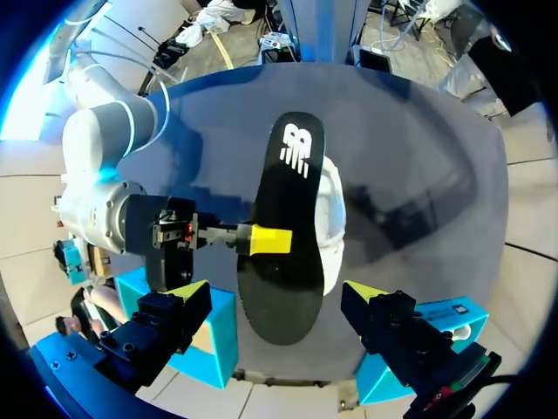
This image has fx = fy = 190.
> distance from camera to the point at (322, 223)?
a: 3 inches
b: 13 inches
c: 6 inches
b
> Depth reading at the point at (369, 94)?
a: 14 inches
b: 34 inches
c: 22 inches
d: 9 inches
a
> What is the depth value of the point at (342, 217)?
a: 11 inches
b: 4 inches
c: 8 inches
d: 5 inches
a
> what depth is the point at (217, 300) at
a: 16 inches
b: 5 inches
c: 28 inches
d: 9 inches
a
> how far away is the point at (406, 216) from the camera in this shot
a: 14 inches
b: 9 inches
a
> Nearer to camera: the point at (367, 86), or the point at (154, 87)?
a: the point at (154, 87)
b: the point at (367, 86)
b
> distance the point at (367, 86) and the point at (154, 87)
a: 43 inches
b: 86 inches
b
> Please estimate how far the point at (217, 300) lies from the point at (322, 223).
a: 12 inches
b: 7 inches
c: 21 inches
a
